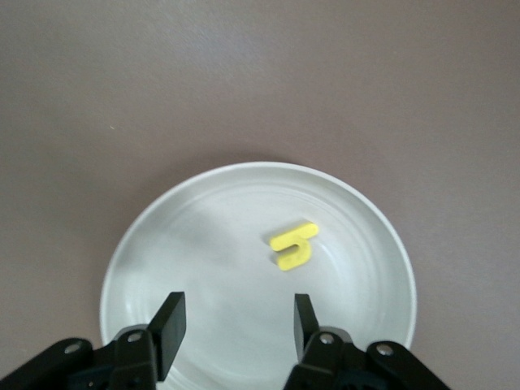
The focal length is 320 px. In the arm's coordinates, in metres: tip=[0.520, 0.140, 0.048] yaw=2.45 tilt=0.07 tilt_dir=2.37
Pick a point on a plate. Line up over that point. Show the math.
Plate: at (197, 243)
Going straight down, the gripper lands at: (240, 274)
Gap right in the image: about -0.027 m
Gap up in the image: about 0.023 m
Image right, in the arm's axes = (cos(yaw), sin(yaw)) = (cos(2.45), sin(2.45)) = (-0.770, 0.638)
Image up, in the arm's axes = (-sin(yaw), cos(yaw)) = (-0.638, -0.770)
Move = gap right * image right + gap up * image up = -0.027 * (-0.770, 0.638) + 0.023 * (-0.638, -0.770) = (0.006, -0.035) m
Goal = tip + move = (0.520, 0.140) + (0.006, -0.035) = (0.526, 0.105) m
Distance to move = sqrt(0.006^2 + (-0.035)^2) = 0.036 m
Lined up before moving (within 0.02 m)? 0.036 >= 0.02, so no
